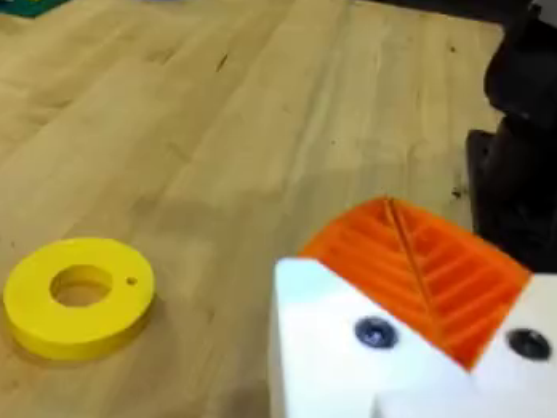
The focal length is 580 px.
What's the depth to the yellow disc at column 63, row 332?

32.5 cm

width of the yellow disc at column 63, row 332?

8.5 cm

